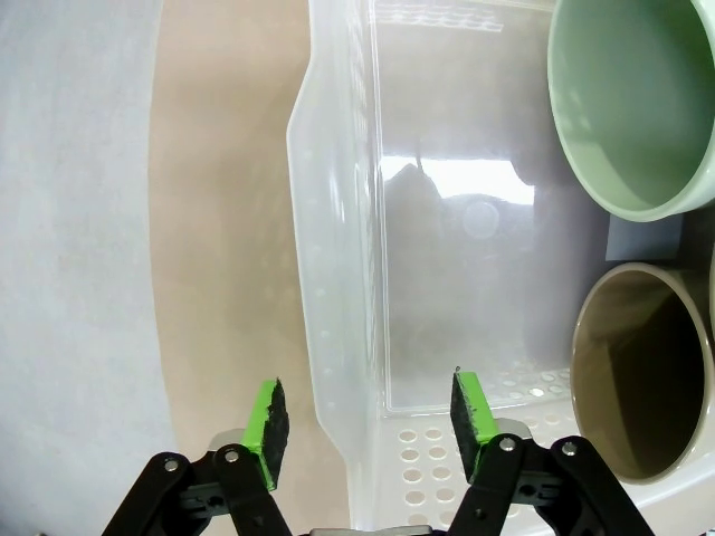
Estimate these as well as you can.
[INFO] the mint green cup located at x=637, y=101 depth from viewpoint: 113 millimetres
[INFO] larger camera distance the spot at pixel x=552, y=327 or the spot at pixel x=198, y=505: the spot at pixel x=552, y=327
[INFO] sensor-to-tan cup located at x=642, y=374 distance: 159 millimetres
